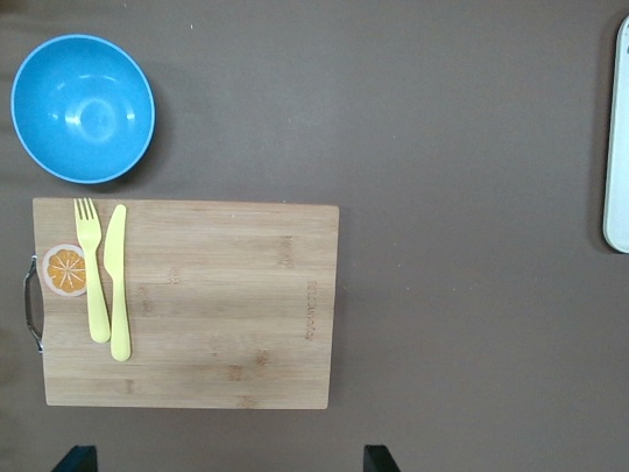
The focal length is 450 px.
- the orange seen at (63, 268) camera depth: 19.2 in.
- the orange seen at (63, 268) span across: 1.8 in.
